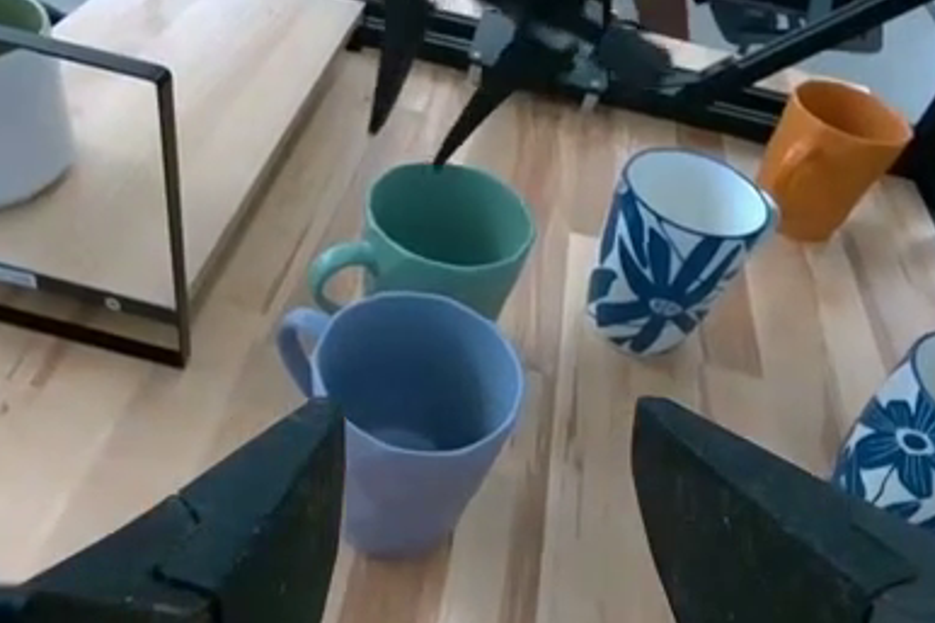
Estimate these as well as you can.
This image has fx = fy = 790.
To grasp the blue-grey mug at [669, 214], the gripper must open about 8 centimetres.
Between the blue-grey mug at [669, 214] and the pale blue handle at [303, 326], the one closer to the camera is the pale blue handle.
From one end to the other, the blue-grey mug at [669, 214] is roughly 12 centimetres.
